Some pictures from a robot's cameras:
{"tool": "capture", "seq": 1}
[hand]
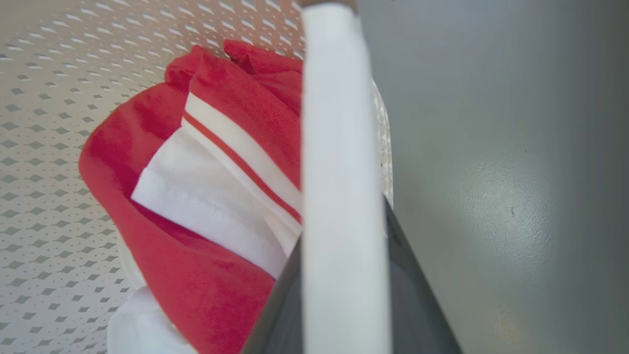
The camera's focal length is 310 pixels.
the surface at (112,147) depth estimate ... 0.187m
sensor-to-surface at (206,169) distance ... 0.164m
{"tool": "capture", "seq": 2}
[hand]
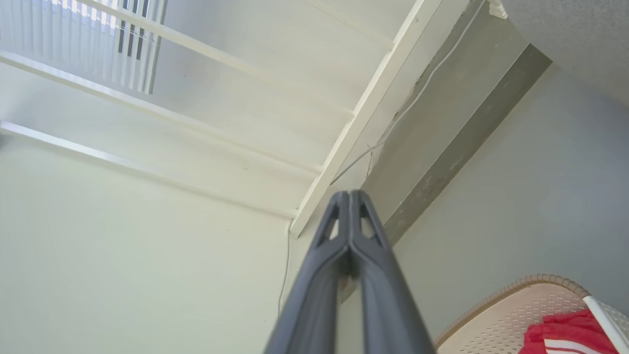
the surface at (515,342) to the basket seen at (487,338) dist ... 0.045m
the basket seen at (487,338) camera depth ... 0.424m
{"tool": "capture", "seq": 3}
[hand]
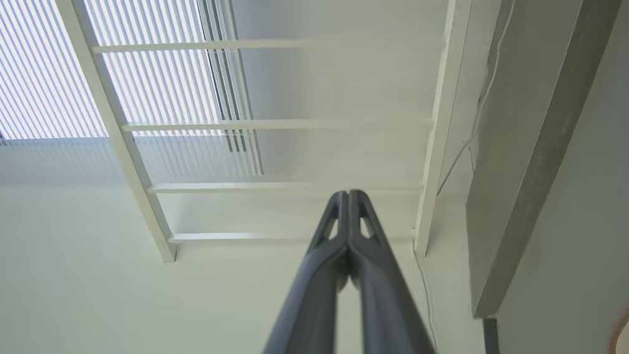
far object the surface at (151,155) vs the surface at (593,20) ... The surface at (151,155)
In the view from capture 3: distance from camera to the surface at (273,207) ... 1.083m
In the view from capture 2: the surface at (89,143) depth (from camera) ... 0.885m
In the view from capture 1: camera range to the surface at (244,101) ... 0.168m
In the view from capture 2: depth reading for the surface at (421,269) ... 0.729m
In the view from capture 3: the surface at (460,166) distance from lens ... 1.023m
